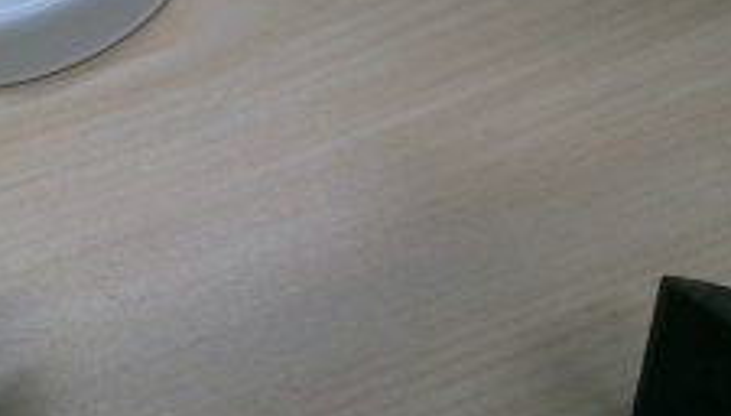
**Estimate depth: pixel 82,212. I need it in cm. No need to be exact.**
11 cm

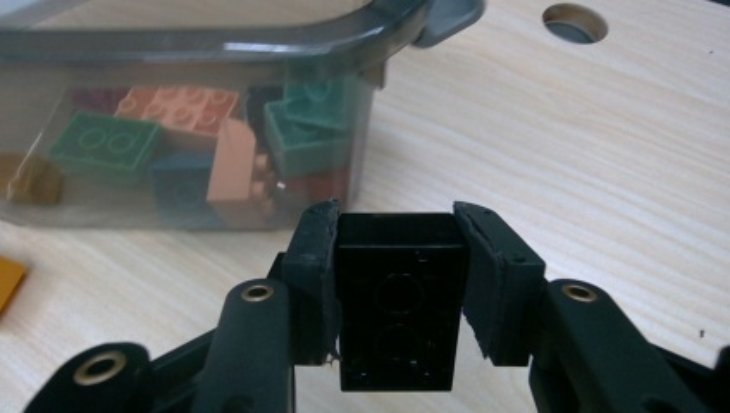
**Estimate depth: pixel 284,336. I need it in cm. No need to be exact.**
6 cm

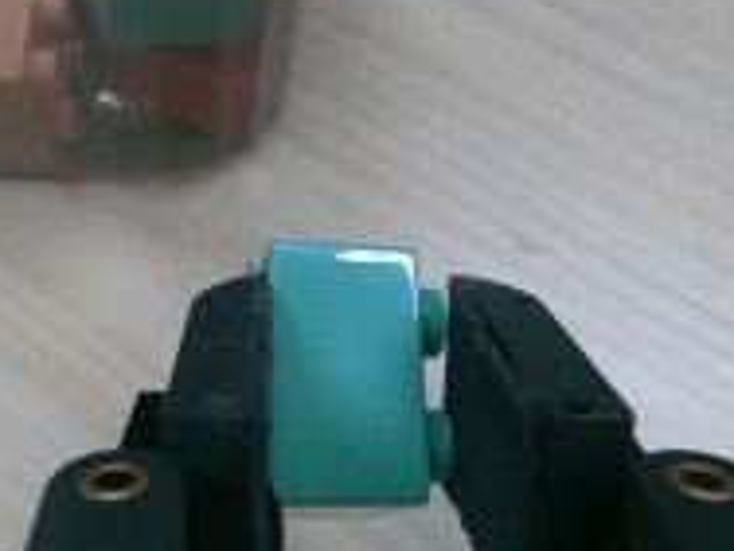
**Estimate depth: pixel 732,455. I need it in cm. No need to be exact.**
18 cm

